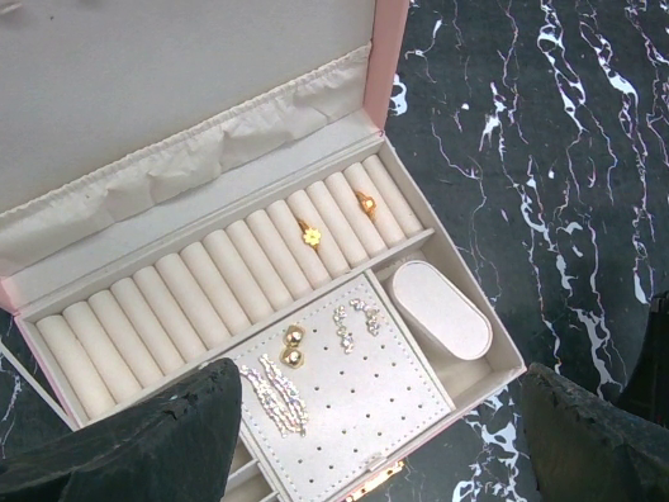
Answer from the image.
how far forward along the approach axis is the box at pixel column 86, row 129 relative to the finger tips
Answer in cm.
12.2 cm.
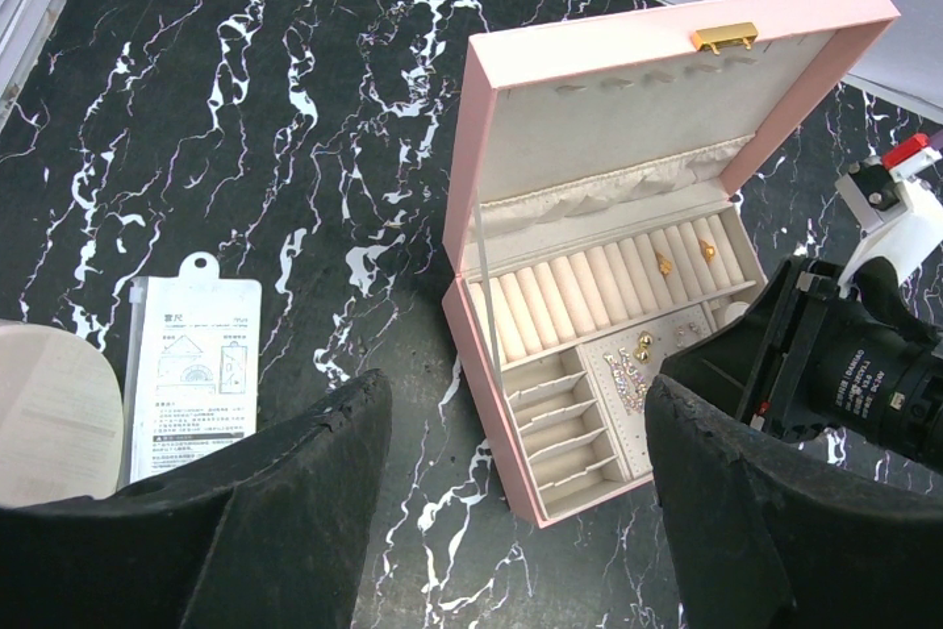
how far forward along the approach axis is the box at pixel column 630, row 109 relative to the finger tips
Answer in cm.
20.2 cm.
